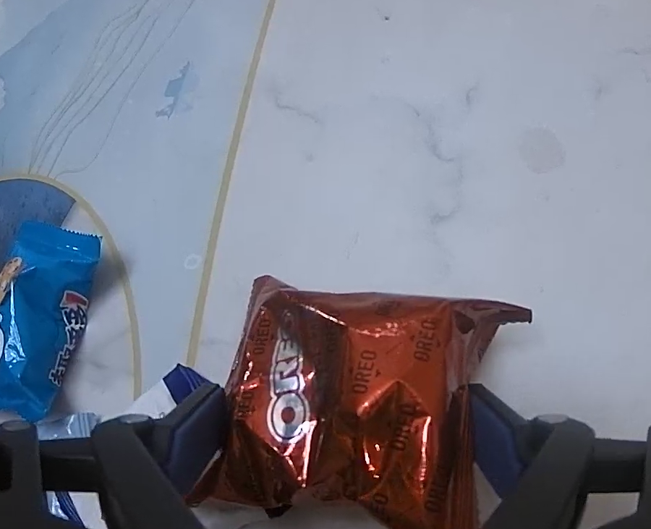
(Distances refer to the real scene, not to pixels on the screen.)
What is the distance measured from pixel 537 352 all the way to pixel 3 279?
21.0 centimetres

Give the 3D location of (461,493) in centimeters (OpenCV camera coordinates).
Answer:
(3.2, 5.5, 11.9)

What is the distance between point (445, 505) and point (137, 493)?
0.255ft

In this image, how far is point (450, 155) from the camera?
207 mm

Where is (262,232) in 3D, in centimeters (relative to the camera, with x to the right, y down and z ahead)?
(-2.5, -1.3, 21.2)

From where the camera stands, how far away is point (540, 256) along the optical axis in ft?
0.601

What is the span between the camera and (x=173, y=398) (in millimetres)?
180

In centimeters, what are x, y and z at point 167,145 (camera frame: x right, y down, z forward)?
(-7.5, -5.6, 24.3)

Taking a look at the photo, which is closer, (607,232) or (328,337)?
(328,337)

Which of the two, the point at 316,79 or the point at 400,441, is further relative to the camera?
the point at 316,79

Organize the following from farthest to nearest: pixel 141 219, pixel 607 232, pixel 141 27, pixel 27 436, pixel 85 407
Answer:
pixel 141 27, pixel 141 219, pixel 85 407, pixel 607 232, pixel 27 436

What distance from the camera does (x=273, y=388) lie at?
0.128m

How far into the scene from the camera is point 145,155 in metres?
0.244

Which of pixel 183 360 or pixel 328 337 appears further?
pixel 183 360

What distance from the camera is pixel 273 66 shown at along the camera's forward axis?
24.7 cm

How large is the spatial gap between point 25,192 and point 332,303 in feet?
0.686

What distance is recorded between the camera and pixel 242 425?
0.126m

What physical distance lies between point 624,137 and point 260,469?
185 millimetres

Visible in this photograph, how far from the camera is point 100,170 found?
0.813 feet

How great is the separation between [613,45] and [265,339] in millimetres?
207

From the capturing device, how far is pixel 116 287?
21.9 centimetres

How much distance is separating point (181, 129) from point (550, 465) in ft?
0.722

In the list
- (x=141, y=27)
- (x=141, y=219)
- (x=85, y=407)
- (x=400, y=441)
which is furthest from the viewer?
(x=141, y=27)
